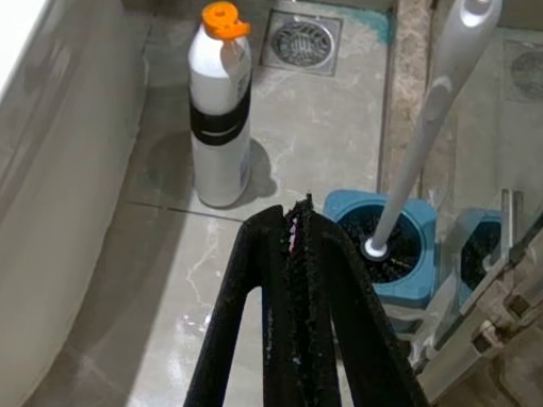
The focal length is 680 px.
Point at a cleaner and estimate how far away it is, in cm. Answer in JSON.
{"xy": [220, 48], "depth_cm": 58.3}
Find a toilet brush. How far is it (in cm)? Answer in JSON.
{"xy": [400, 256], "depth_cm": 58.4}
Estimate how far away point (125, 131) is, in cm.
80.5
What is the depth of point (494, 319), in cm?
43.0
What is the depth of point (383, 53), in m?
0.89
